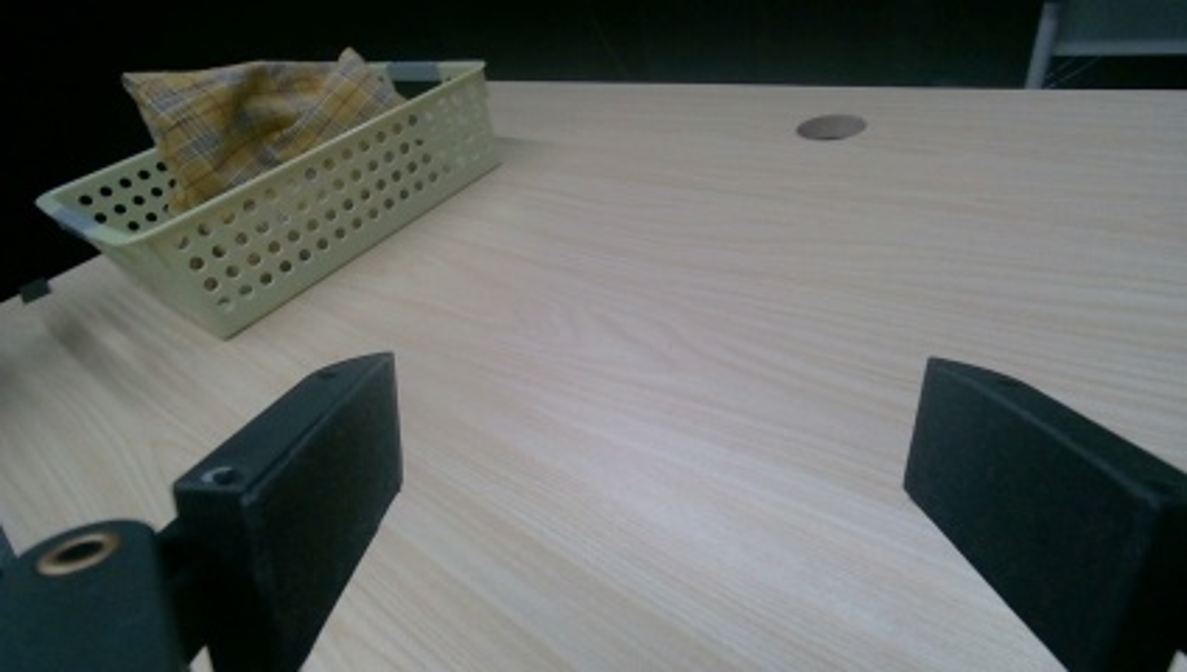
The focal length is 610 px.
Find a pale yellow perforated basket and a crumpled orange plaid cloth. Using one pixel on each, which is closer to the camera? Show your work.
Pale yellow perforated basket: at (264, 211), depth ~ 39.4 cm
Crumpled orange plaid cloth: at (253, 96), depth ~ 43.3 cm
Compare the depths: 39.4 < 43.3
Answer: pale yellow perforated basket
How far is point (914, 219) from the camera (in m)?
0.339
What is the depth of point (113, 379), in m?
0.394
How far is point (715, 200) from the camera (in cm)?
40.6
